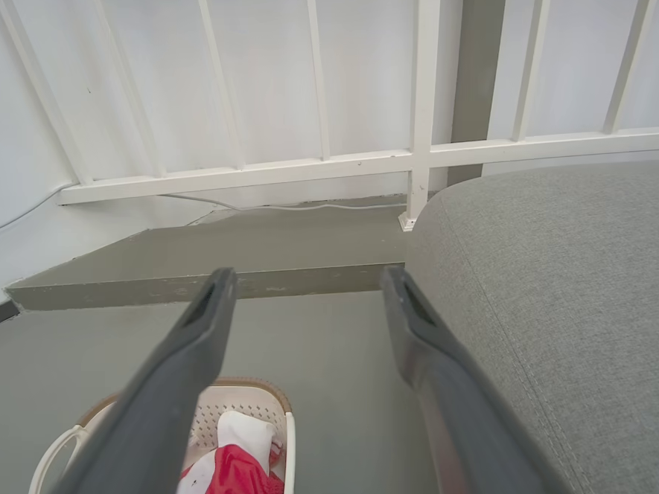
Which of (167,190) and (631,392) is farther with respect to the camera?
(167,190)

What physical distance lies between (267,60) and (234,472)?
35.21 inches

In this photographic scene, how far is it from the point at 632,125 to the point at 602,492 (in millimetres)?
908

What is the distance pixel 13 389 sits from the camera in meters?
0.657

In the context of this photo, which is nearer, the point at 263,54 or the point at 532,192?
the point at 532,192

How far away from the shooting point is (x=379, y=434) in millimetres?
547

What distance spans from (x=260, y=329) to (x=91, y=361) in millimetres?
356

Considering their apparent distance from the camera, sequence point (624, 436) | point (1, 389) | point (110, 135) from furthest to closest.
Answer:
1. point (110, 135)
2. point (1, 389)
3. point (624, 436)

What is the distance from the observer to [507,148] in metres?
0.795

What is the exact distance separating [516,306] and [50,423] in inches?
29.65

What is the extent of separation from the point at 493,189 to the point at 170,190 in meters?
0.686

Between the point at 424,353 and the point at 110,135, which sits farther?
the point at 110,135

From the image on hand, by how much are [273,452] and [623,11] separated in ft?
3.474

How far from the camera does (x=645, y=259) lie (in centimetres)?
30.1

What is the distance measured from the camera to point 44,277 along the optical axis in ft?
2.783

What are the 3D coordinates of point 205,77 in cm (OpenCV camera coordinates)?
(-32.1, -44.3, 92.2)

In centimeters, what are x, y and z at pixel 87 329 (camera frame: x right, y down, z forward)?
(-55.8, 19.1, 78.8)

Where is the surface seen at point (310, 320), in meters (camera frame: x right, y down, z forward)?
(-0.040, 0.153, 0.759)

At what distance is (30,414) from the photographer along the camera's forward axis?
0.607m

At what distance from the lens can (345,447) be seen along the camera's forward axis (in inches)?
20.99

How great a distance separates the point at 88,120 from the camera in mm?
822

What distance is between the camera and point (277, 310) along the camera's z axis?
790mm

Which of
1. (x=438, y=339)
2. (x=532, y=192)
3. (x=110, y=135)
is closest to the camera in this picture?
(x=438, y=339)
